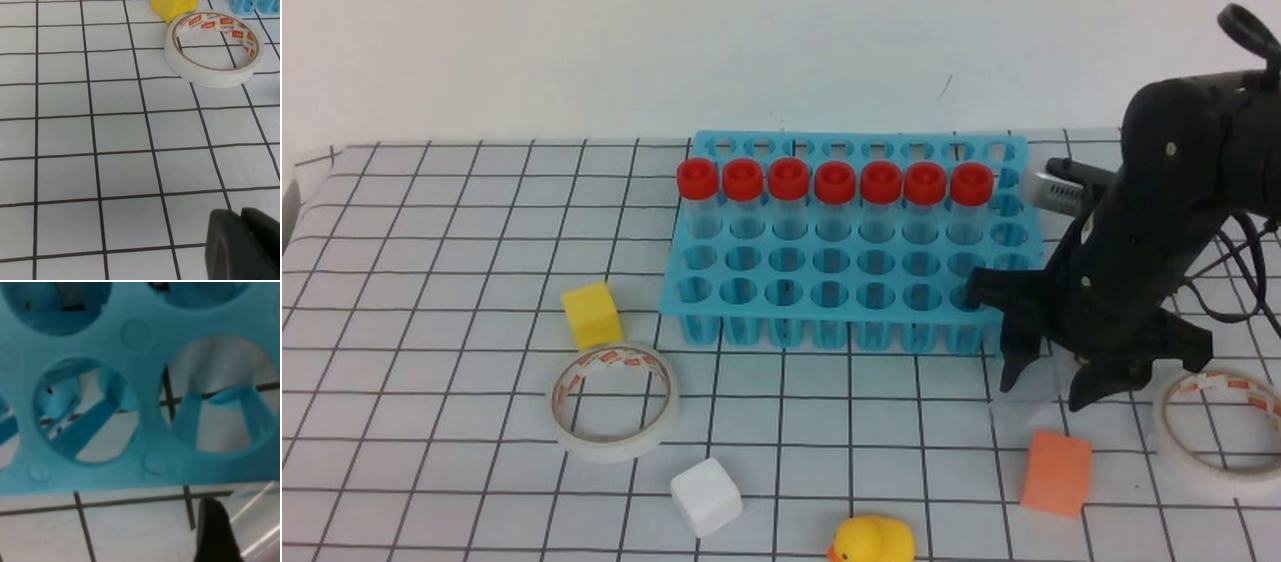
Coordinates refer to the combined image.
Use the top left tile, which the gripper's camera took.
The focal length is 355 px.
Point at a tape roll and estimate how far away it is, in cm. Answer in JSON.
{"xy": [214, 49], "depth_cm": 37.7}
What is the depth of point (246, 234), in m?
0.093
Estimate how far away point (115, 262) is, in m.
0.252
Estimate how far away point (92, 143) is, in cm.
30.6
